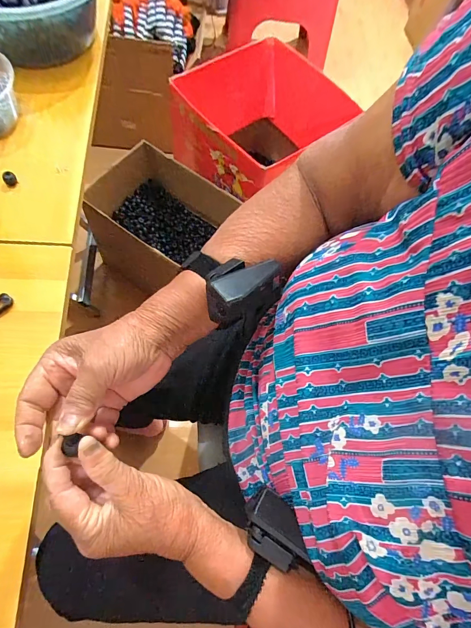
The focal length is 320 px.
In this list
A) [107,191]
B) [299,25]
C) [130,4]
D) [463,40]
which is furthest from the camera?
[299,25]

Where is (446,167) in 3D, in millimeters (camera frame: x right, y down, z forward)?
(104, -66, 185)

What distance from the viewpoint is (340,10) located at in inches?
71.52

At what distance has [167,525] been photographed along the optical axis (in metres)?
0.205

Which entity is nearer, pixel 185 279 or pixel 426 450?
pixel 426 450

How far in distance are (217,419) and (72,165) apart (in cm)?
71.7

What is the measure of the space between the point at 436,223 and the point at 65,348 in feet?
0.830

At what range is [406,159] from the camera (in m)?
0.224

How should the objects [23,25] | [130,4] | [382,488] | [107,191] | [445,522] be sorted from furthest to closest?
[130,4], [107,191], [23,25], [382,488], [445,522]

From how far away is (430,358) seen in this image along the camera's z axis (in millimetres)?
171

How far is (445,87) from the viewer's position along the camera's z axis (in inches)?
7.92

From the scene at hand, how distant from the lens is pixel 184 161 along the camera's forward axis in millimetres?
1021

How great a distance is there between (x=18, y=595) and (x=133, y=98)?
4.209 feet

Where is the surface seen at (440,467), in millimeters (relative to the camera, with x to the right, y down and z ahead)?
(99, 77, 147)

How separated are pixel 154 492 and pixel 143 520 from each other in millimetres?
20

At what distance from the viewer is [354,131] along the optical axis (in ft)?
0.895

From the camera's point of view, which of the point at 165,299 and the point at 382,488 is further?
the point at 165,299

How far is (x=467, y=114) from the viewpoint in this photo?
190 mm

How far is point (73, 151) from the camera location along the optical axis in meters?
0.812

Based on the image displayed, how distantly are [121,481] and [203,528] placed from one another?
72 mm

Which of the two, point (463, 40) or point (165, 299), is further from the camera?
point (165, 299)

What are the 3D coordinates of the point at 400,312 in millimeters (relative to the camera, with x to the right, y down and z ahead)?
(88, 4, 181)

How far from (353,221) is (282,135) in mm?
1013
